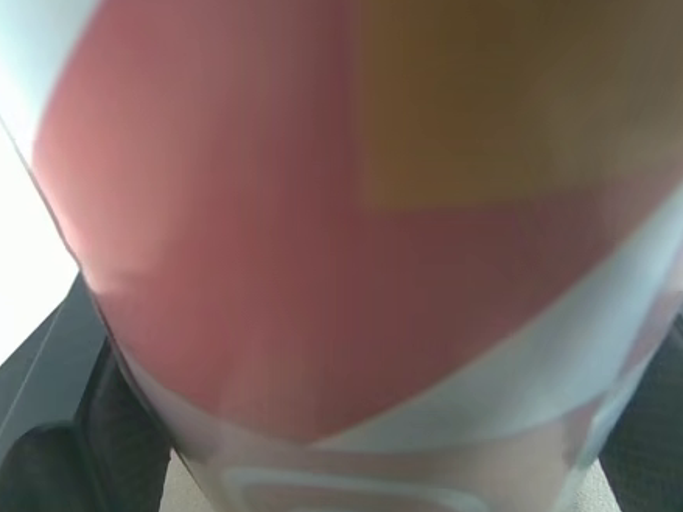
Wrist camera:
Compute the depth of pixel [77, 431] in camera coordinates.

5.8 cm

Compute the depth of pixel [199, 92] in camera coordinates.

3.9 cm

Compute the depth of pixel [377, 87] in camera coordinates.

3.7 cm

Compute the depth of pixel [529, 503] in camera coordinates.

6.6 cm

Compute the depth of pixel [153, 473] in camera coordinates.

7.1 cm

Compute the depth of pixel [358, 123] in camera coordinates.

3.8 cm

